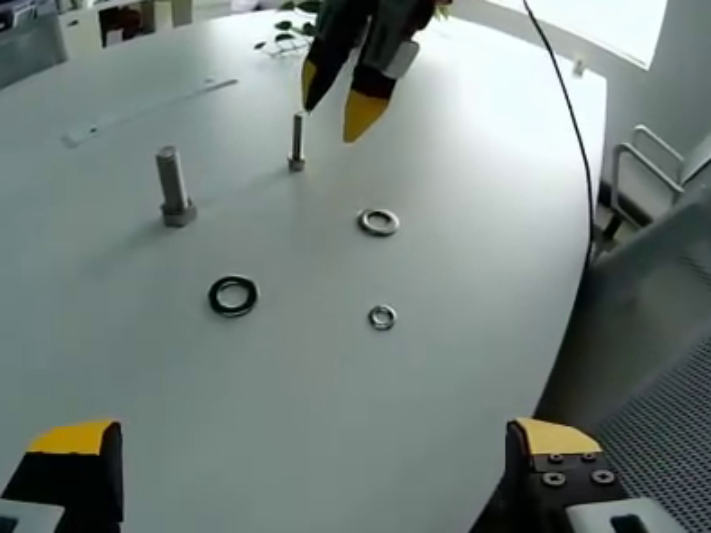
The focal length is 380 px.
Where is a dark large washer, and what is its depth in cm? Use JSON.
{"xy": [235, 295], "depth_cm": 26.1}
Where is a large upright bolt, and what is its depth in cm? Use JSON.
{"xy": [175, 187], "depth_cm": 29.2}
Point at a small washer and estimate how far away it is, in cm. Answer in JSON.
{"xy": [379, 318], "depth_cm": 25.2}
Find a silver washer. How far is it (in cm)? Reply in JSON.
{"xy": [379, 221], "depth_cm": 32.5}
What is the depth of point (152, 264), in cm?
27.8
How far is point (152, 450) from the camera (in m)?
0.180
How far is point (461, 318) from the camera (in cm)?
25.3
